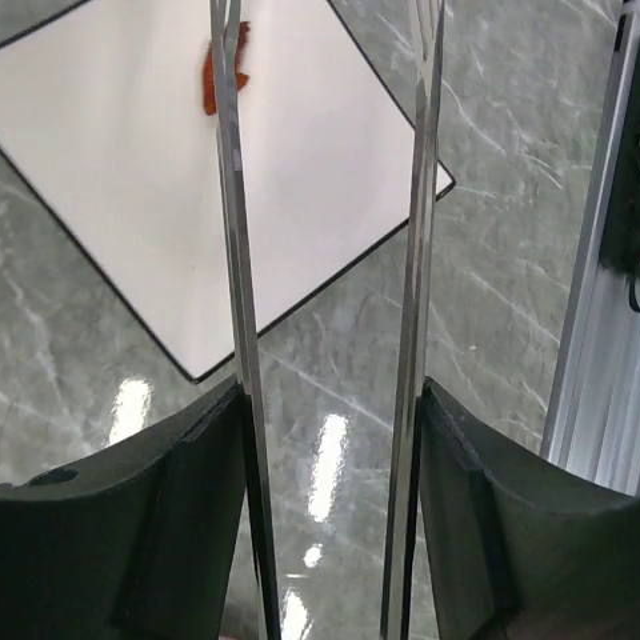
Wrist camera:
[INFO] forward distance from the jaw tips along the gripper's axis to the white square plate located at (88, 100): 0.204 m
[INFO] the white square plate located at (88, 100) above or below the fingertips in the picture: Above
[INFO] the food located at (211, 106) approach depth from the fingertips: 0.220 m
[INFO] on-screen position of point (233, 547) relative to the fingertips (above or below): Below
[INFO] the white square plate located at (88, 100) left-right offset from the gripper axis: Left 0.150 m
